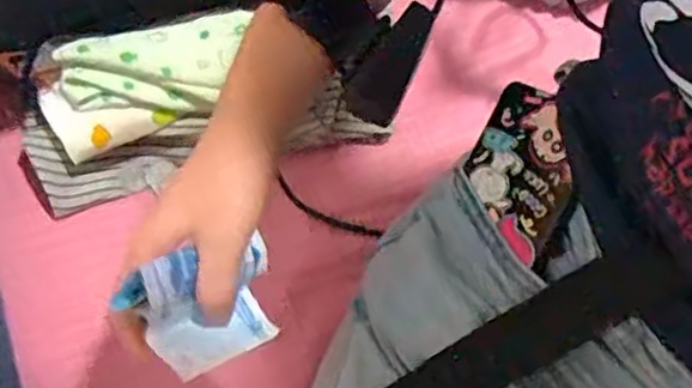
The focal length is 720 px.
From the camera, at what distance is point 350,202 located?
559 mm

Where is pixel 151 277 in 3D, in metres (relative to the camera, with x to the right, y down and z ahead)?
(-0.094, 0.040, 0.352)

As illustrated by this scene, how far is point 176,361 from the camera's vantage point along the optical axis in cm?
35.4

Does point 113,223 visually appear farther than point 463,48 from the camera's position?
No

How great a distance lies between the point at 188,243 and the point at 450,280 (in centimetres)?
14.2

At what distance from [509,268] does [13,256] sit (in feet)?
1.17

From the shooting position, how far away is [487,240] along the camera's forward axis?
0.40 meters

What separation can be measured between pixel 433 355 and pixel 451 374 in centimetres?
1.4

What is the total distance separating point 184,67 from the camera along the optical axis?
1.737 feet

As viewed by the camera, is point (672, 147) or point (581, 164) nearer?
point (672, 147)

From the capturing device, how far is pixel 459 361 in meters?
0.38

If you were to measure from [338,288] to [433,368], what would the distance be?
0.492 feet

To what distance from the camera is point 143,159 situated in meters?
0.57

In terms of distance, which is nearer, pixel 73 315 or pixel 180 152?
pixel 73 315

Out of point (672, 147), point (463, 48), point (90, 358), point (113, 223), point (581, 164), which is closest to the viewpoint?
point (672, 147)

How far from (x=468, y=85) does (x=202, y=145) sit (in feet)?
0.94

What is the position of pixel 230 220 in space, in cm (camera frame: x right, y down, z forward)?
(-5.9, 1.4, 37.0)

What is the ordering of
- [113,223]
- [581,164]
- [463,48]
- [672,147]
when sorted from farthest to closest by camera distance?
[463,48] → [113,223] → [581,164] → [672,147]

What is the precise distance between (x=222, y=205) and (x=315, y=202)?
182mm

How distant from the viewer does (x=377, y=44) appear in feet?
1.35

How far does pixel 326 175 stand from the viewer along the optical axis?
553 mm

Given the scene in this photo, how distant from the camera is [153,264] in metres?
0.35

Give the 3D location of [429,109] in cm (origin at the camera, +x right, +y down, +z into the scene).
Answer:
(6.8, -6.9, 59.2)
